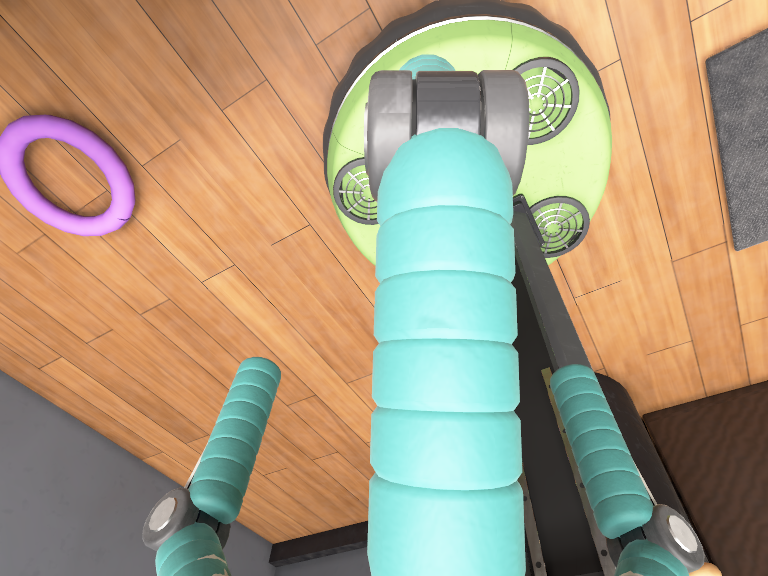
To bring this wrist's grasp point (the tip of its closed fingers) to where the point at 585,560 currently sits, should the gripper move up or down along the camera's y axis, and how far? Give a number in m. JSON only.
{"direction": "down", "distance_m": 0.230}

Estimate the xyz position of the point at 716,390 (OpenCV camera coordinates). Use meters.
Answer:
(1.104, 0.340, 1.509)

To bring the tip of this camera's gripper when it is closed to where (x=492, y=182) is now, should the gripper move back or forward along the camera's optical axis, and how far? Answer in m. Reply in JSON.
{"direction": "back", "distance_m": 0.089}

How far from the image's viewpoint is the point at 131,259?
4.183 feet

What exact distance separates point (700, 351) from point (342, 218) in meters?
1.22

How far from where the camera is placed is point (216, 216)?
46.44 inches

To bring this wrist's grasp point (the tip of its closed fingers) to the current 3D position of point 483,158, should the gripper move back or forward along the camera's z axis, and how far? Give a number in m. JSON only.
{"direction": "back", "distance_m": 0.088}

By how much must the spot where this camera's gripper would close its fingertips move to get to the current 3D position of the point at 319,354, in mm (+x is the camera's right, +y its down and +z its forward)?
(-219, 212, 1349)

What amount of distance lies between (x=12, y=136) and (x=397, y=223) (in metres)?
1.32

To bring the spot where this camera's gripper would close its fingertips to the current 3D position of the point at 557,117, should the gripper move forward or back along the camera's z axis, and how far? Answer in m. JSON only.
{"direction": "forward", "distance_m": 0.625}

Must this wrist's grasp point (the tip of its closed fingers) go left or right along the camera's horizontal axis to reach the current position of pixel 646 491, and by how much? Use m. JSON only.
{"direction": "right", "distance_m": 0.055}

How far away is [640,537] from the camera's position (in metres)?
0.10

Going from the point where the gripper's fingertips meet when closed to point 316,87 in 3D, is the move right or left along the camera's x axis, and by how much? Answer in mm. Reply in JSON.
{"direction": "left", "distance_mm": 154}

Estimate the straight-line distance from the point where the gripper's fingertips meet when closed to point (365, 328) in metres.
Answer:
1.28

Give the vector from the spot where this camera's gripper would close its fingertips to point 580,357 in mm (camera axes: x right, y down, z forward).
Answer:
(231, 81, 427)

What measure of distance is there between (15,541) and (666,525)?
1972 mm

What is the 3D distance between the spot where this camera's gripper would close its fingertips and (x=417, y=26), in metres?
0.79

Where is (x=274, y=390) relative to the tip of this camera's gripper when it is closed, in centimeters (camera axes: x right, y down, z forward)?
(-4.4, 2.8, 1.1)

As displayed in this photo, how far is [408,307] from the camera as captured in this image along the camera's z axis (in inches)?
1.56

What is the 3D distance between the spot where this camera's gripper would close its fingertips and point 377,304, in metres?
0.09
